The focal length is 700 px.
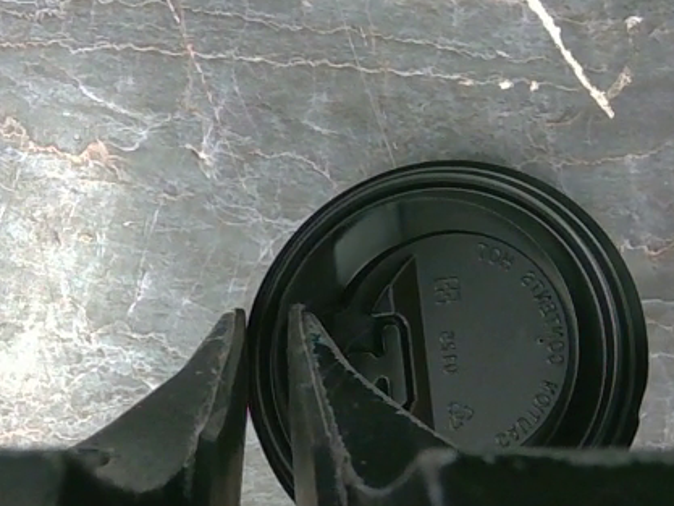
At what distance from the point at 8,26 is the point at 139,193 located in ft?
0.179

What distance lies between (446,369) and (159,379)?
0.075m

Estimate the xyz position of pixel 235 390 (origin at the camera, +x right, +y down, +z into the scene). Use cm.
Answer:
(-1.6, 2.1, 10.7)

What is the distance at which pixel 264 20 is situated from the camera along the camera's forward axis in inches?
6.90

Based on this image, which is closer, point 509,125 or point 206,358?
point 206,358

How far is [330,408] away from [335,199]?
0.078 m

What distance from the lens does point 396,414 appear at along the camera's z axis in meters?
0.091

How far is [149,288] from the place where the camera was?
18.1cm

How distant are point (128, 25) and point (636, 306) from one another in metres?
0.140

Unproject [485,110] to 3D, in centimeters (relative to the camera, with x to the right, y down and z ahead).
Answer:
(3.7, -3.6, 18.0)

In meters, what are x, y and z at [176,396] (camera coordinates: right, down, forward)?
(-0.022, 0.020, 0.095)

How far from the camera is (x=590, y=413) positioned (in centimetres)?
16.9

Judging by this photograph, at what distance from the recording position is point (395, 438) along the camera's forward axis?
0.083m

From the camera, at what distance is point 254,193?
0.179 metres

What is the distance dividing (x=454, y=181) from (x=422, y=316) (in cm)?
3.3

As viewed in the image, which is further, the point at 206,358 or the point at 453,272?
the point at 453,272

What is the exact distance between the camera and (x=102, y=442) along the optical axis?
0.263ft

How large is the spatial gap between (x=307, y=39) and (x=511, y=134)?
0.187 feet

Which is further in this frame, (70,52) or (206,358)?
(70,52)

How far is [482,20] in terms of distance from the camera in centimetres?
17.8

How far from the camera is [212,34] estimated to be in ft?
0.574
